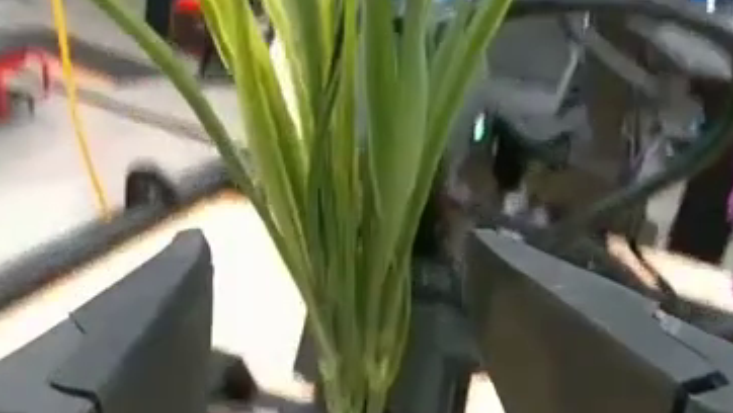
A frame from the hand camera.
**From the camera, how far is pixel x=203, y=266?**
9.3 centimeters

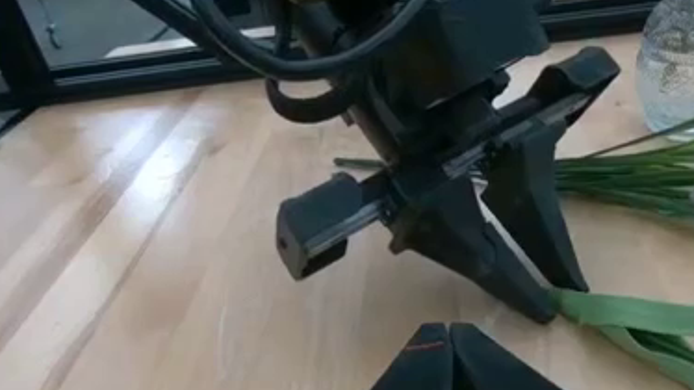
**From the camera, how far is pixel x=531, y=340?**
25.0 centimeters

